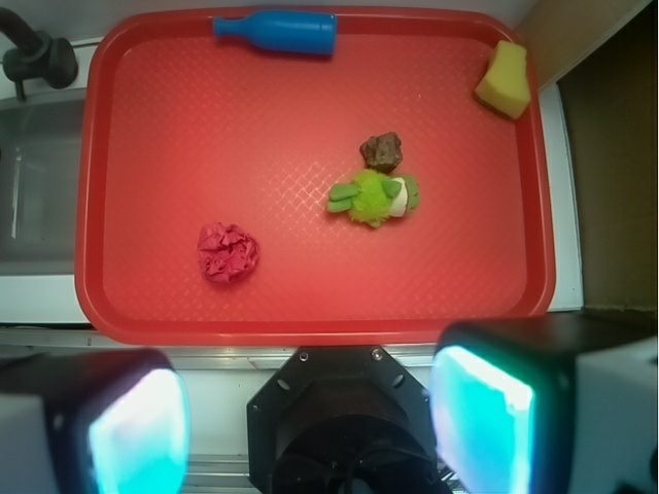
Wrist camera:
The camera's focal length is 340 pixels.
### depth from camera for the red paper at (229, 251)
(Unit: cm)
26.8 cm

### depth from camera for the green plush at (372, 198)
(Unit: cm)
26.2 cm

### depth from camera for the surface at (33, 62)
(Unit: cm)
27.4 cm

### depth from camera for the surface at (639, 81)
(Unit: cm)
22.4 cm

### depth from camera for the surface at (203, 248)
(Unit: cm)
26.5 cm

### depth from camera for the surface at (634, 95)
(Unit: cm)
23.2 cm

